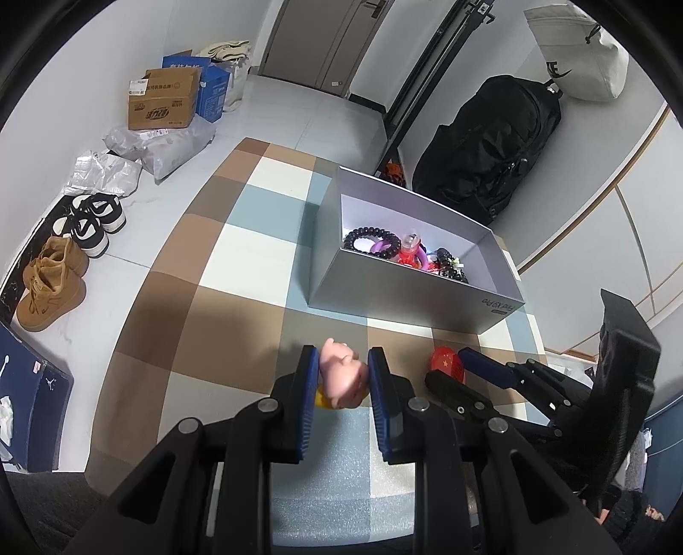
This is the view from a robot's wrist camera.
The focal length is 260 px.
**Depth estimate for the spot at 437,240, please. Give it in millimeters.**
approx. 260 millimeters

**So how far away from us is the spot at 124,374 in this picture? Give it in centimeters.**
approx. 10.9 centimeters

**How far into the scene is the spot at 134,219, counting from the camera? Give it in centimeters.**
approx. 59.8 centimeters

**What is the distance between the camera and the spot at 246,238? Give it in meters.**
approx. 0.197 meters

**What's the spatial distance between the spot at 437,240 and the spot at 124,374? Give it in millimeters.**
approx. 291 millimeters

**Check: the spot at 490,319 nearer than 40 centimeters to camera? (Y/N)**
Y

